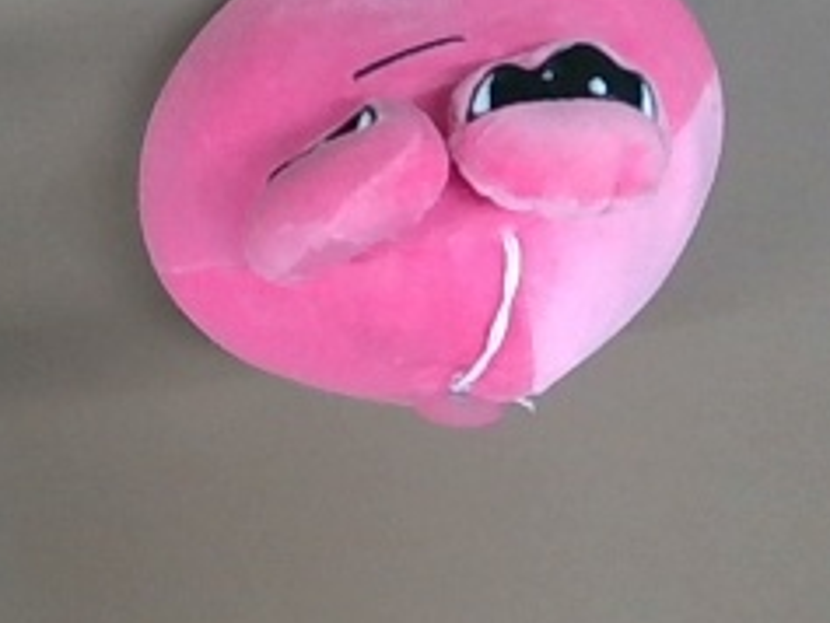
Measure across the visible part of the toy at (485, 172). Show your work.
Physical size: about 16.8 cm
Edges: (179, 61), (683, 244)
Apparent size = sqrt((683 - 179)^2 + (244 - 61)^2) = 536 px
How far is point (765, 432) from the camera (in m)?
0.547
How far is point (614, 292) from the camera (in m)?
0.400
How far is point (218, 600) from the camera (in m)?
0.570
